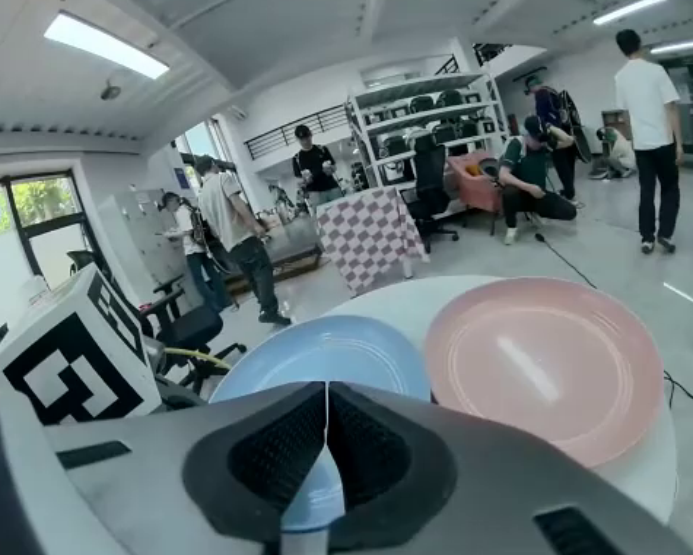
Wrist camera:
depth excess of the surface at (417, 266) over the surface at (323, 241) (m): 0.36
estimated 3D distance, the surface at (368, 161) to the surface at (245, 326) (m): 2.55
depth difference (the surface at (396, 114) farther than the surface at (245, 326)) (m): 0.35
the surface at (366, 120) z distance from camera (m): 2.27
